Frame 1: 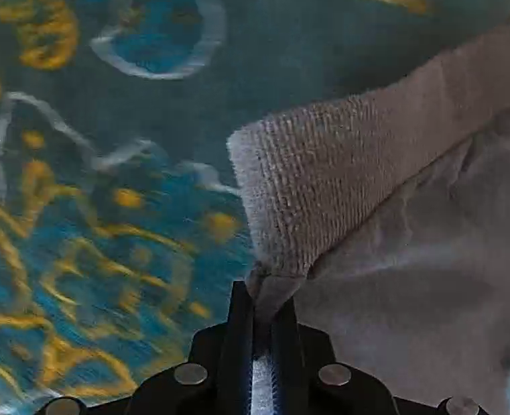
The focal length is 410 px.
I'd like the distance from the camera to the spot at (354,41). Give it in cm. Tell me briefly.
20.0 cm.
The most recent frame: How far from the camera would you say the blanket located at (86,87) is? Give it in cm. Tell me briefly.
Estimated at 14.2 cm.
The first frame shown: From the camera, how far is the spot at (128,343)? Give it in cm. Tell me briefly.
That's 16.4 cm.
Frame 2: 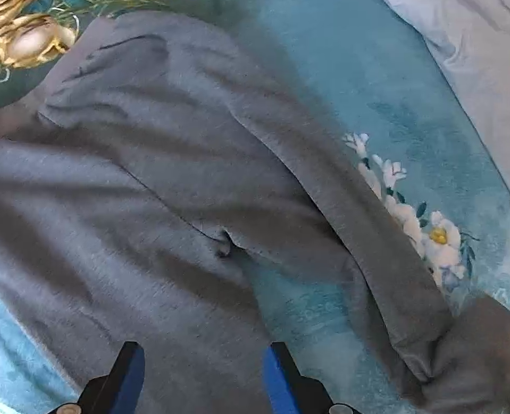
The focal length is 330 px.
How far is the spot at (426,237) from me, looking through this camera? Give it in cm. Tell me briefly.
It's 36.5 cm away.
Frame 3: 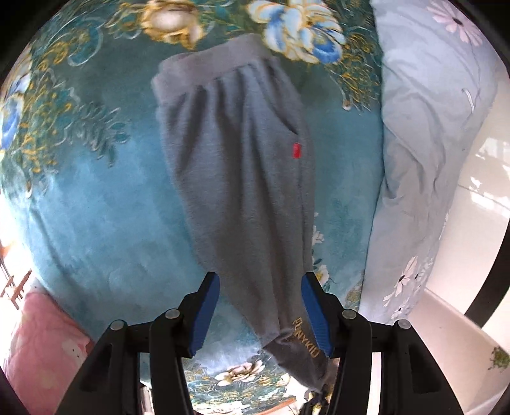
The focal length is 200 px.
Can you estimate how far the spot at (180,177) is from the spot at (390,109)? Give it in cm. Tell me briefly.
Around 45.5 cm, point to point.
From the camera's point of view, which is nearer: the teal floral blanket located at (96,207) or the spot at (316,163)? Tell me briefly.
The closer one is the teal floral blanket located at (96,207).
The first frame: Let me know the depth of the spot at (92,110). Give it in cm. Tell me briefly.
14.5 cm or so.
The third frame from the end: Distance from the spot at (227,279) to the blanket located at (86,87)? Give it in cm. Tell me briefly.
Approximately 10.1 cm.
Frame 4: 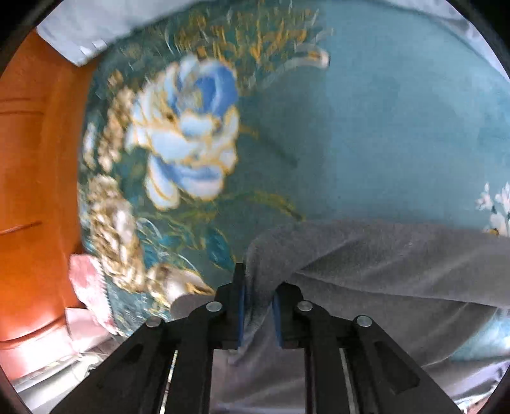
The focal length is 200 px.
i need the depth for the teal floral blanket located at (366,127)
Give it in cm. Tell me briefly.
Depth: 14.5 cm.
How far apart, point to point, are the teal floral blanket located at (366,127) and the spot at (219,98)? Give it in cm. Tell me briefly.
Approximately 16.0 cm.
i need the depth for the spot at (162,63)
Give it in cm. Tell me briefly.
Roughly 20.6 cm.
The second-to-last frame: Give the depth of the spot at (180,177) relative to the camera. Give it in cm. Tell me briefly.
Approximately 23.3 cm.
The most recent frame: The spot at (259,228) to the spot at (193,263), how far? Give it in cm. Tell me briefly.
Somewhere around 11.1 cm.
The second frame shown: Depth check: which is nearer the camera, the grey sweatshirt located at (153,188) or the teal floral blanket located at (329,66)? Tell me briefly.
The grey sweatshirt, it seems.
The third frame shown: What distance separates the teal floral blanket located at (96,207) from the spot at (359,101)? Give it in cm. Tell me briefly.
~51.1 cm
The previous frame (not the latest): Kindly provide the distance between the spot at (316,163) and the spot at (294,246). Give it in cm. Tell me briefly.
~15.0 cm
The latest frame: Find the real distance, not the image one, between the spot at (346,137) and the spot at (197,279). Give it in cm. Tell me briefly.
Roughly 25.0 cm.
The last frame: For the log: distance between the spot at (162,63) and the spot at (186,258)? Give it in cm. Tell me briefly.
approx 30.3 cm
